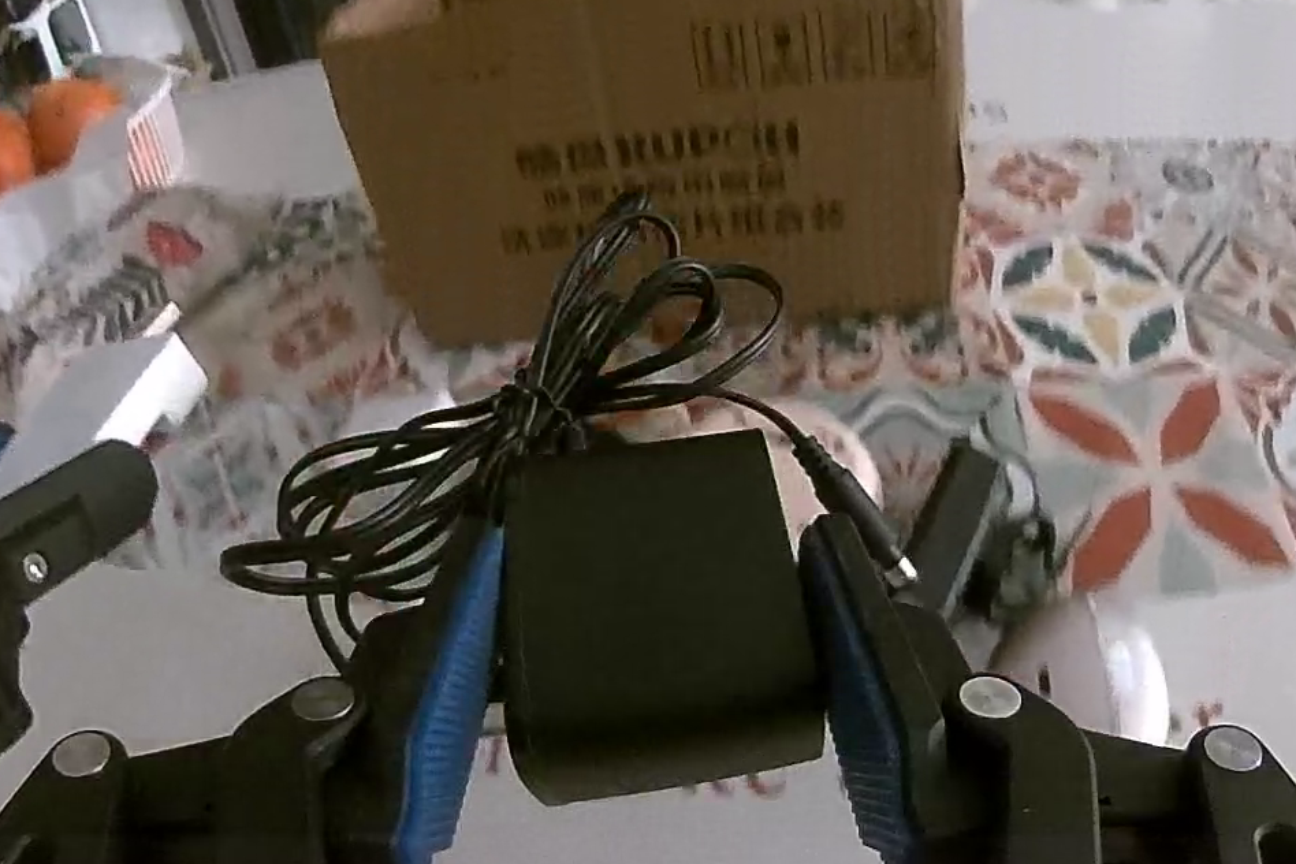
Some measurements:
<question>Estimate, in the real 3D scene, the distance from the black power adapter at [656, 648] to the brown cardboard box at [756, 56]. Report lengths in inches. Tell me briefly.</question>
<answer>Approximately 8.5 inches.</answer>
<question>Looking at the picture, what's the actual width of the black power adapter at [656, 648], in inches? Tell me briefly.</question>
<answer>The black power adapter at [656, 648]: about 1.5 inches.</answer>
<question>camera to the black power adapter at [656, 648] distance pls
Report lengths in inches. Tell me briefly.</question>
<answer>Roughly 3.9 inches from the viewpoint.</answer>
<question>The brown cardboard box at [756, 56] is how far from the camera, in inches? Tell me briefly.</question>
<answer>The depth is 10.6 inches.</answer>
